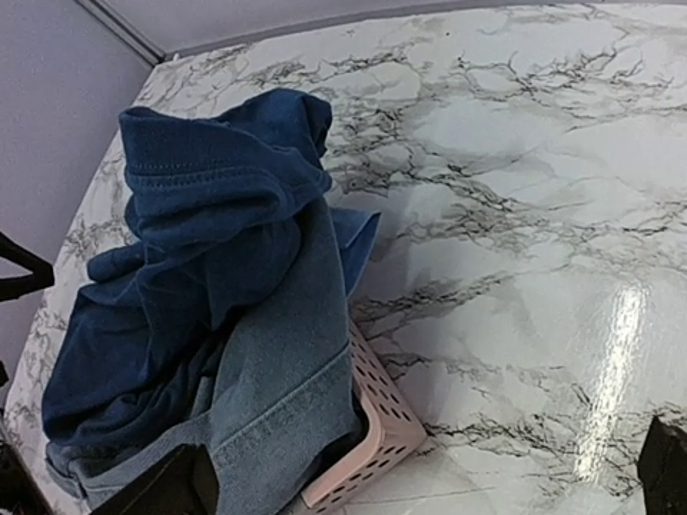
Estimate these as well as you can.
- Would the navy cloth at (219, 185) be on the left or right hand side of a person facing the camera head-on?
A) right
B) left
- A
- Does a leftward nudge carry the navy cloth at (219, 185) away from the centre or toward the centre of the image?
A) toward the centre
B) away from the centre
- B
